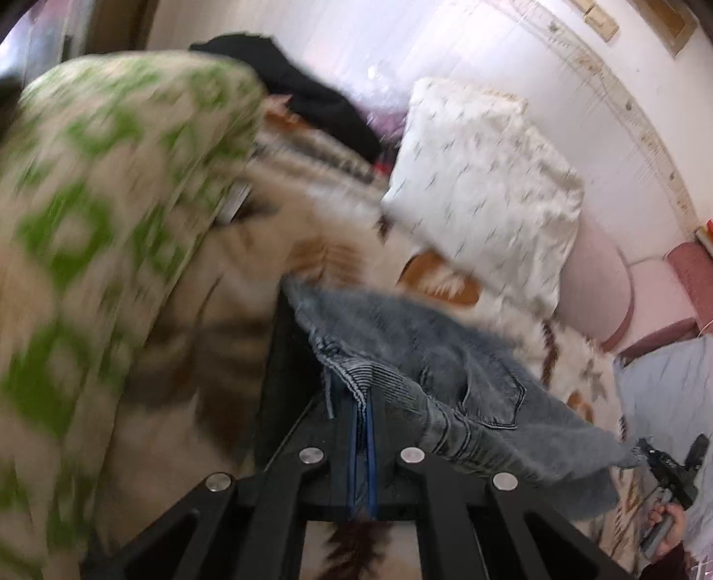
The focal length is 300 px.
Do you think point [345, 268] or point [560, 237] is closer to the camera? Point [345, 268]
Between point [572, 261] and point [137, 235], what's the distance? Around 70.9 cm
how far is point [345, 268] from point [346, 174] in real life Around 17.6 cm
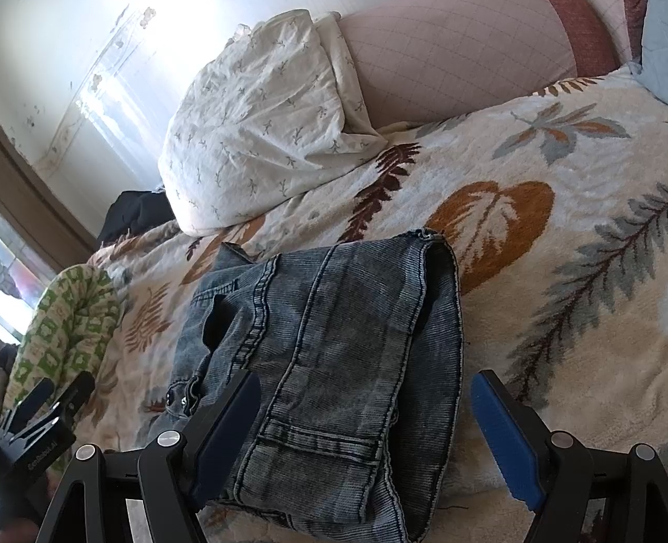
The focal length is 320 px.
Do you think point [127, 410] or the jeans at [333, 346] is closer to the camera? The jeans at [333, 346]
Between the jeans at [333, 346] and point [127, 410], what's the distance? Around 34.4 cm
how far is point [383, 111] from point [183, 412] in real life Around 45.5 cm
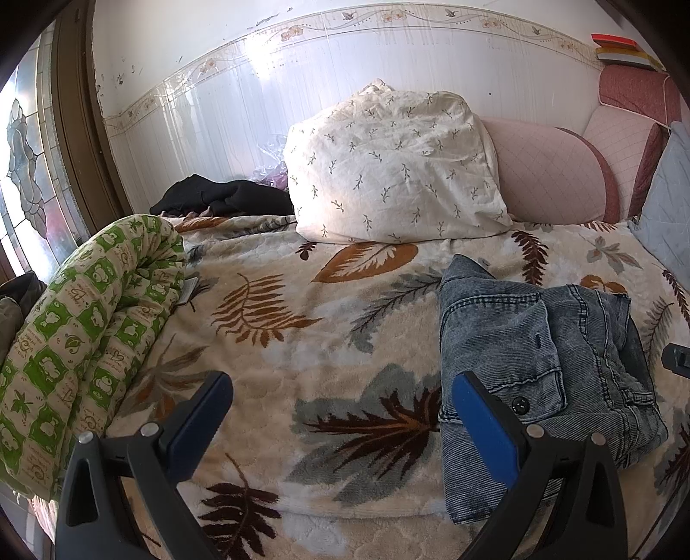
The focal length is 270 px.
Do you think point [411, 128] or the leaf-patterned fleece blanket at [302, 328] is closer to the camera? The leaf-patterned fleece blanket at [302, 328]
Between point [438, 329] and the leaf-patterned fleece blanket at [302, 328], what's the distance? Around 15.1 cm
how far is point [144, 374] from point [325, 180] in real life Around 40.3 cm
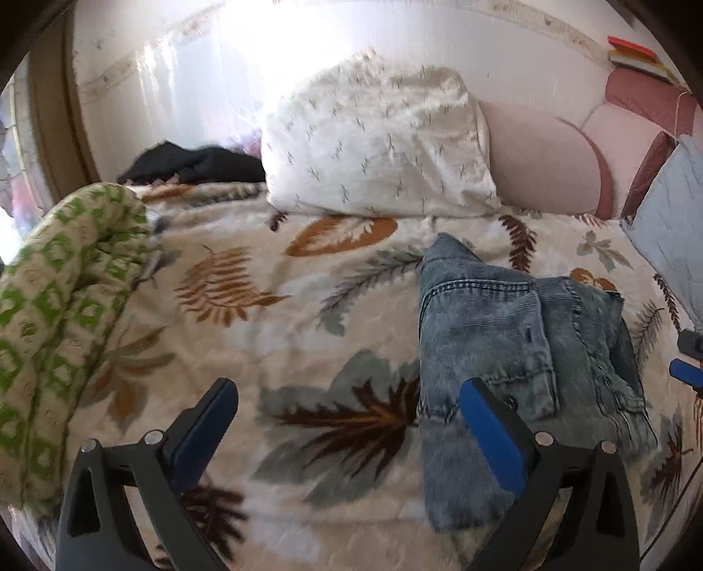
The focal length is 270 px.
Do you think the white patterned pillow at [378, 141] or the pink headboard at [545, 163] is closer to the camera? The white patterned pillow
Between the leaf-print blanket at [308, 316] and the pink headboard at [545, 163], what's the distance? Around 55.6 cm
how far is the white patterned pillow at [378, 141] from point [431, 266] in real life Around 23.1 cm
